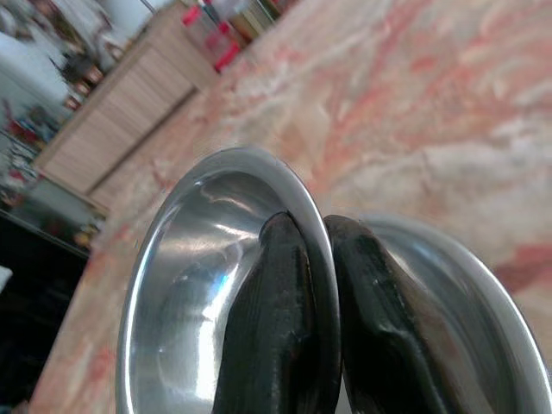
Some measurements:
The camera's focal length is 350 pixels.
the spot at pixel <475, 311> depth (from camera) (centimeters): 14
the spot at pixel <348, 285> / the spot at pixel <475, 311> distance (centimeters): 10
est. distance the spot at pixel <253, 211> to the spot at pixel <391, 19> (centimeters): 35
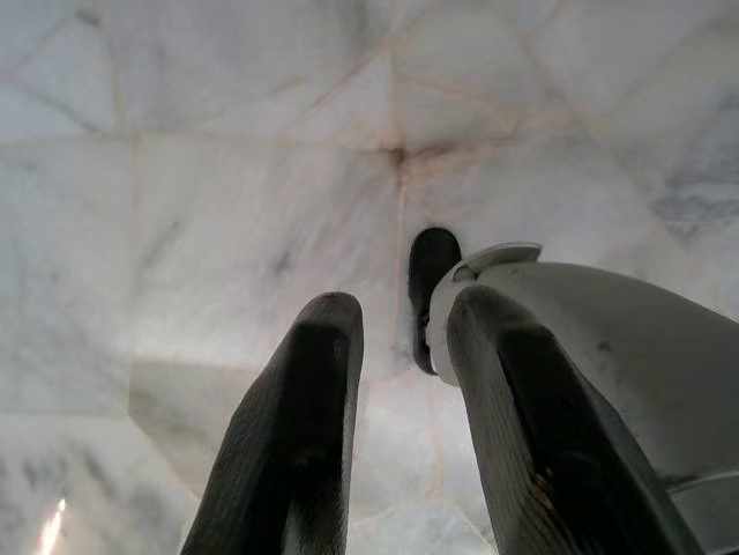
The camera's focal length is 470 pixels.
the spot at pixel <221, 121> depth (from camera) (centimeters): 65
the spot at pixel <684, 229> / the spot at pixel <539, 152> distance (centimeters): 23
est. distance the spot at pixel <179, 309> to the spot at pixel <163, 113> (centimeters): 28
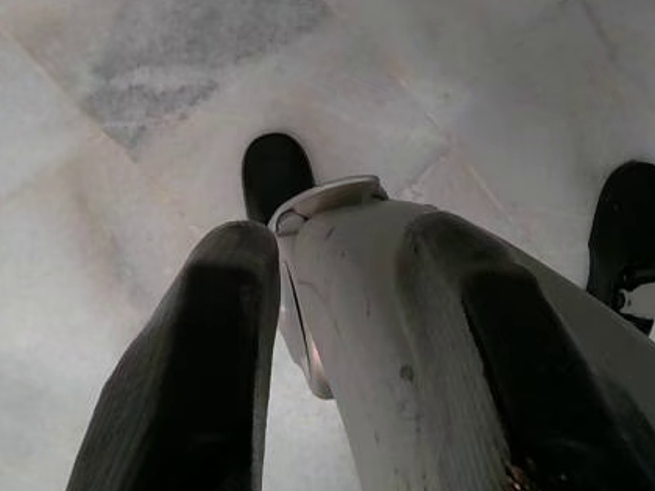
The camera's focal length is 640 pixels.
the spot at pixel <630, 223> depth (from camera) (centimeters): 63
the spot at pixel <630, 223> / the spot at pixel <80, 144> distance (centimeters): 55
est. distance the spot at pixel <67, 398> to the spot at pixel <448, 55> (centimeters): 53
